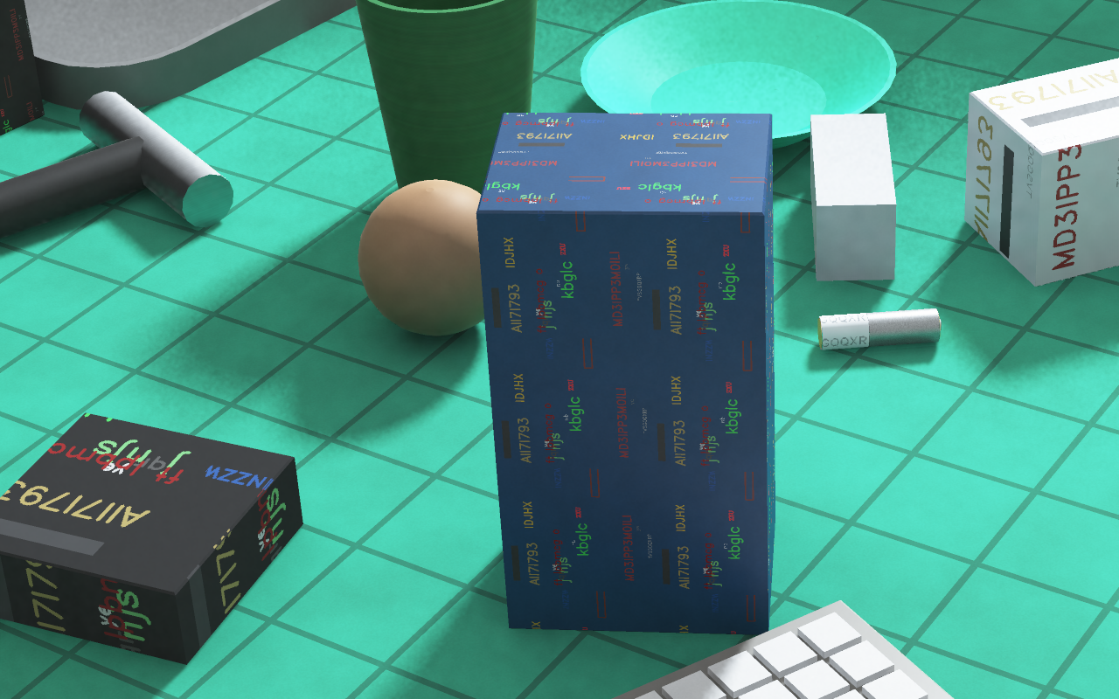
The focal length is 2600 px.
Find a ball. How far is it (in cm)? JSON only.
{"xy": [425, 258], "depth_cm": 108.0}
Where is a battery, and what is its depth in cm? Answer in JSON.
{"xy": [879, 328], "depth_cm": 108.9}
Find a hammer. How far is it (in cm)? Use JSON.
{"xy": [116, 172], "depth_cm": 122.5}
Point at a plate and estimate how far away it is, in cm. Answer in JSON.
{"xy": [741, 64], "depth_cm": 131.9}
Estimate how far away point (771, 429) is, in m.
0.940
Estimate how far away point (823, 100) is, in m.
1.281
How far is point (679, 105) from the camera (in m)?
1.284
